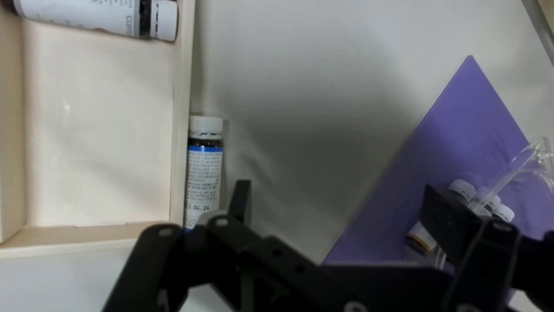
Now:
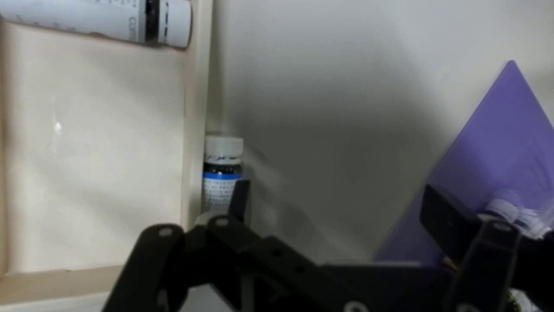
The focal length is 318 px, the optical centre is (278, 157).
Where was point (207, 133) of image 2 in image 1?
[191, 114]
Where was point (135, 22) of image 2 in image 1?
[131, 20]
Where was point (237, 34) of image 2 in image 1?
[218, 30]
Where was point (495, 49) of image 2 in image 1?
[454, 45]
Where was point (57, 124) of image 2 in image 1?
[67, 104]
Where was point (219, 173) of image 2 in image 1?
[201, 146]
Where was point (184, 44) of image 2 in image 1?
[172, 38]
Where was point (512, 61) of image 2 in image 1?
[471, 56]
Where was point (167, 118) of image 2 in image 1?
[159, 100]
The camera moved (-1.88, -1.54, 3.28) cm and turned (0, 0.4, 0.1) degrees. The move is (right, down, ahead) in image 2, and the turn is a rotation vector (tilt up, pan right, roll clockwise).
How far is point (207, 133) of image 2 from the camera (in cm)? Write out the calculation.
Same point in image 1: (191, 114)
Lens distortion: small
With the camera's turn undone = (191, 114) rotated by (0, -0.4, -0.1) degrees = (189, 114)
Parallax in y = 114 − 133 = -19 px
Pixels from centre = 114 − 157 = -43 px
Depth = (focal length × move down − pixels from centre × move ahead) / parallax = (318 × (-1.54) − (-43) × 3.28) / (-19) = (-489.72 − (-141.04)) / (-19) = -348.68 / (-19) = 18.4 cm
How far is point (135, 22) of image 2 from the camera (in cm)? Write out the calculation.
Same point in image 1: (131, 20)
Lens distortion: small
With the camera's turn undone = (131, 20) rotated by (0, -0.4, -0.1) degrees = (128, 20)
Parallax in x = 128 − 135 = -7 px, too small to triangulate
Estimated depth ≈ 14.2 cm
